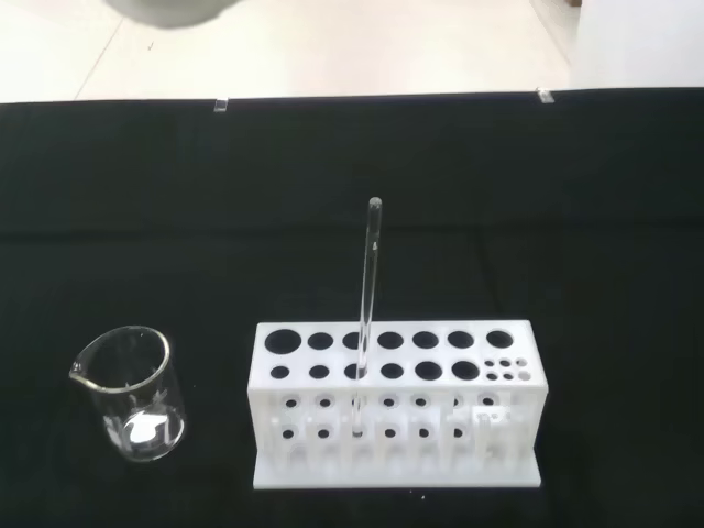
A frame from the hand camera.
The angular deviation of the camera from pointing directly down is 49 deg.
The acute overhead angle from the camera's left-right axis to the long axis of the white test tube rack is 1 deg.
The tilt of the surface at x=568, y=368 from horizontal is 0 deg.
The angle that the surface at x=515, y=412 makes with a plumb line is 3 deg.
